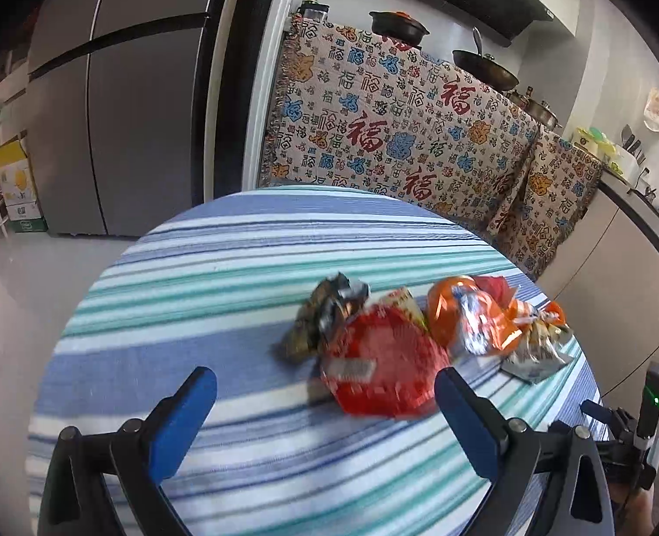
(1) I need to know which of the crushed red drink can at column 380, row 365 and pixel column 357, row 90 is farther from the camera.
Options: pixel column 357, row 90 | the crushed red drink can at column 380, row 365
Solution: pixel column 357, row 90
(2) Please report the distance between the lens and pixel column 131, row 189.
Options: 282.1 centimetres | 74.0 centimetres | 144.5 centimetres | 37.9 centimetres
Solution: 74.0 centimetres
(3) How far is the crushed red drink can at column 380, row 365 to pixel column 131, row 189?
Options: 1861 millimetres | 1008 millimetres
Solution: 1008 millimetres
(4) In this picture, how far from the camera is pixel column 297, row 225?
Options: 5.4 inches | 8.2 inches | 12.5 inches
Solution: 12.5 inches
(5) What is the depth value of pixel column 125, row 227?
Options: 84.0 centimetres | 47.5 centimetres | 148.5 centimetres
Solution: 84.0 centimetres
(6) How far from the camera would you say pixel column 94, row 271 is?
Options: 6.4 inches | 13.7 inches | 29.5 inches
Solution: 29.5 inches
